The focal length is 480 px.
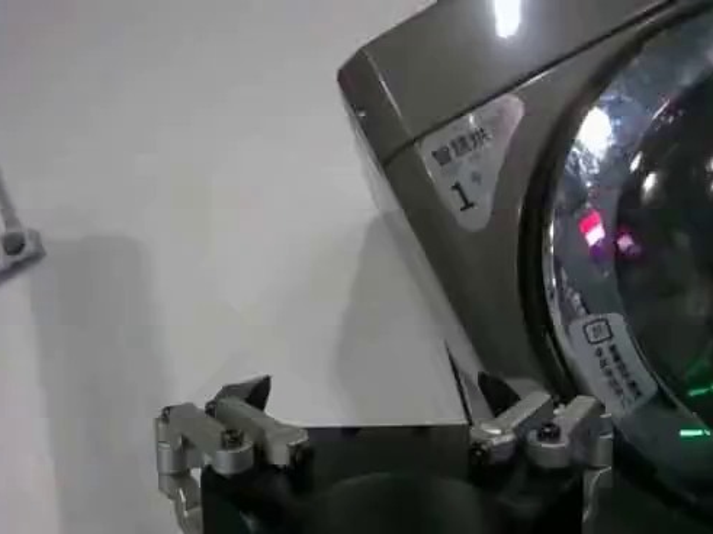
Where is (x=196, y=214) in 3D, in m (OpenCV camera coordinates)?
(-0.486, -0.161, 1.462)

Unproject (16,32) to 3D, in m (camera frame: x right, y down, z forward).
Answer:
(-1.097, -0.757, 1.547)

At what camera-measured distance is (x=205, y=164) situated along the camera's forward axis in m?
1.474

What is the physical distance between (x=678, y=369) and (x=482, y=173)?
1.032 feet

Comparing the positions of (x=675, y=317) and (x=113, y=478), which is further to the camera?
(x=113, y=478)

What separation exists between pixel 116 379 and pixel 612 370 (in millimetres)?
1370

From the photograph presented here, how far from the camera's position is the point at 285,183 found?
1454mm

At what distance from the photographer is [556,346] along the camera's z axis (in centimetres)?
53.4

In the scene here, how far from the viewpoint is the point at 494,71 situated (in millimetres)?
582

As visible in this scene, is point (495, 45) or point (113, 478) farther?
point (113, 478)

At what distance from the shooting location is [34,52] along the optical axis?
153.8 cm

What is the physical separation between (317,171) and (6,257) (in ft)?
3.233

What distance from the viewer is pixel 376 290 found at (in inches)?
55.51

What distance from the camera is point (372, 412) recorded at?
1379 millimetres

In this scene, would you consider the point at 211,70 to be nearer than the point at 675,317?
No

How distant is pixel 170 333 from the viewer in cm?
143.3

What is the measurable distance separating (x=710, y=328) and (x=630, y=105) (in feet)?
0.879

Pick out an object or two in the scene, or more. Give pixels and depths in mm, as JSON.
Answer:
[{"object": "door", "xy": [705, 247], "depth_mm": 539}, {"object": "dryer", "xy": [474, 274], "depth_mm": 578}]
